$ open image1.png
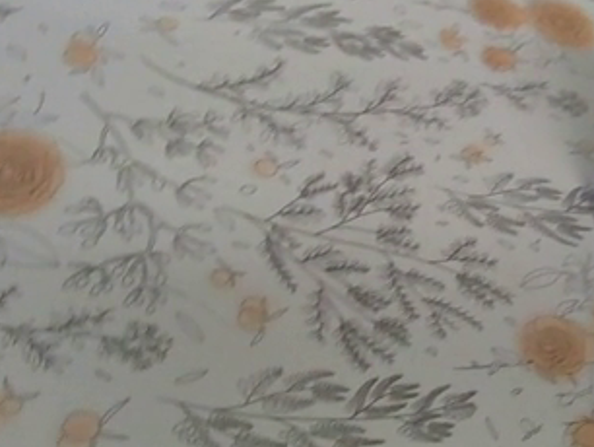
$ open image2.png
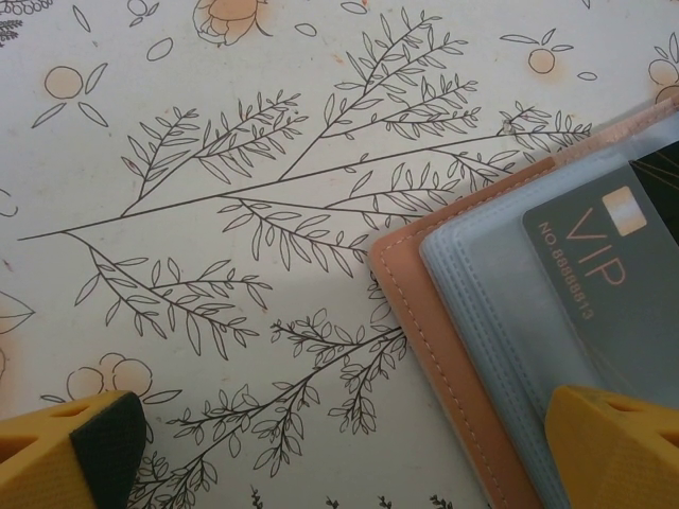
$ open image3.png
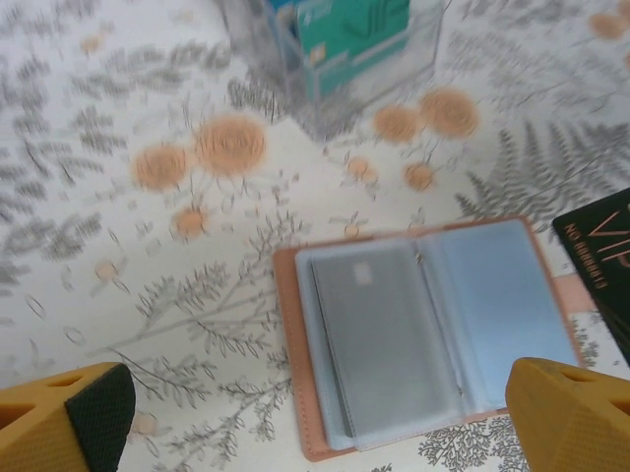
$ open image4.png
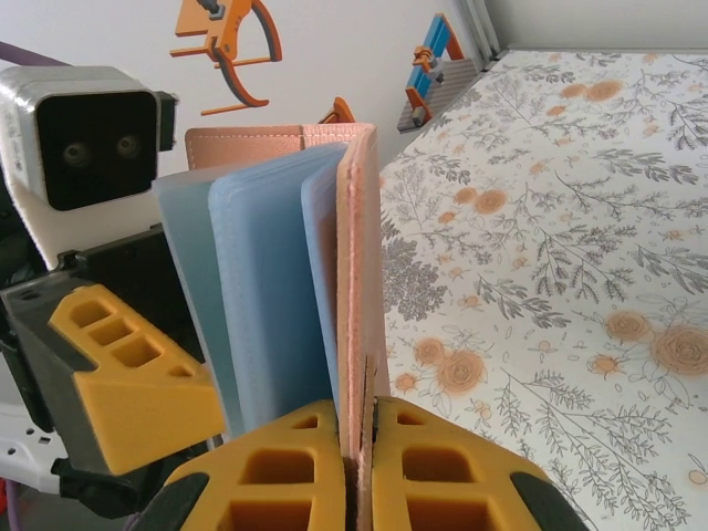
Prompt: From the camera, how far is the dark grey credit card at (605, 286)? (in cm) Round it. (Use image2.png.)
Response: 10

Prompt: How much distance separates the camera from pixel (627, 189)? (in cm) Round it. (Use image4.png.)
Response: 43

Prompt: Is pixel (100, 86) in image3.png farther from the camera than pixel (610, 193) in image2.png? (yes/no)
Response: Yes.

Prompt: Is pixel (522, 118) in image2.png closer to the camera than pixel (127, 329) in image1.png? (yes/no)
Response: Yes.

